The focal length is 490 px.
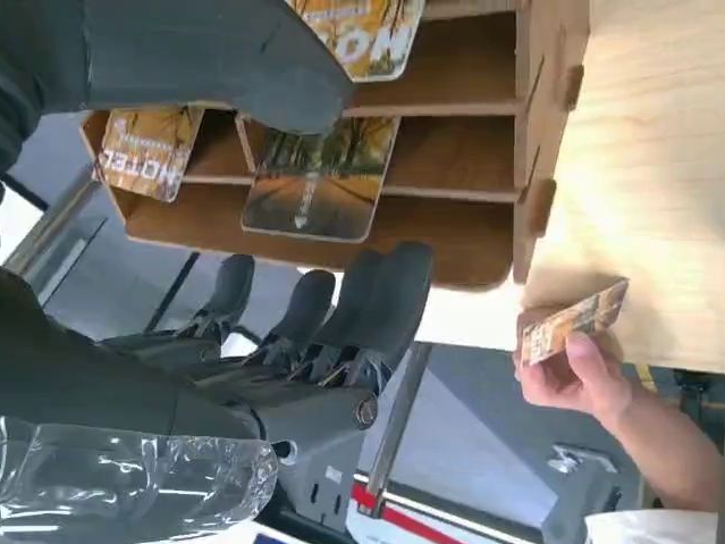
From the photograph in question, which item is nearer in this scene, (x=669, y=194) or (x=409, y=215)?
(x=409, y=215)

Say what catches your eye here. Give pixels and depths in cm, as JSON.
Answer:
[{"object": "card", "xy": [317, 175], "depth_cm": 17.7}]

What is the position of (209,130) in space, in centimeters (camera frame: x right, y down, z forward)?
(-7.1, -6.6, 22.5)

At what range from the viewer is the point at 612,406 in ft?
1.365

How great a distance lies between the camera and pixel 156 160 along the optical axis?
0.214 m

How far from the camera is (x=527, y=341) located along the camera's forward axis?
0.378m

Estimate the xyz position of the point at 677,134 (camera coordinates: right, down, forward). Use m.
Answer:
(0.153, -0.067, 0.247)

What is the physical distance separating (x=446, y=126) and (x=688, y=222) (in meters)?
0.198

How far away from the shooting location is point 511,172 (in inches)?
6.16

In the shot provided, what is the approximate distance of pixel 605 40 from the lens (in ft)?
0.717

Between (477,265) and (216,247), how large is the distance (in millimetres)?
117

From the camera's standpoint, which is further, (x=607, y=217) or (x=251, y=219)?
(x=607, y=217)

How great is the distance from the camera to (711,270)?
0.322m

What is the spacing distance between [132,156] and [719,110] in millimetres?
267

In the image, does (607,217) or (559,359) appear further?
(559,359)

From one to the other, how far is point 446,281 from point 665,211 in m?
0.189

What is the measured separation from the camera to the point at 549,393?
0.415 m

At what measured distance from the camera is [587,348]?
37.7cm
